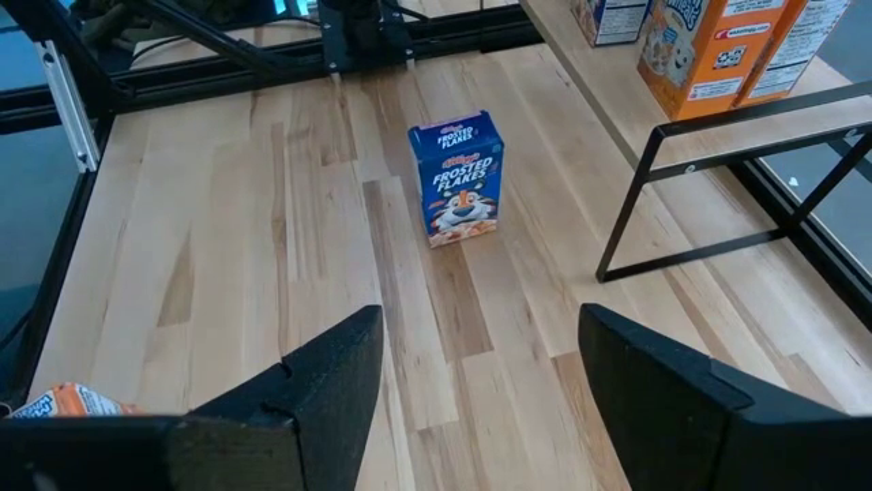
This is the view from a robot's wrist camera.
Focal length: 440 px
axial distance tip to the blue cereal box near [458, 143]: 271 millimetres.
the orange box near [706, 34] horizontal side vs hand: Right.
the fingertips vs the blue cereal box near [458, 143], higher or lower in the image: Lower.
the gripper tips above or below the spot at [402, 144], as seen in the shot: Below.
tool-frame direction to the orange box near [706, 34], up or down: Up.
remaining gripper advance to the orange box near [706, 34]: 207 millimetres.
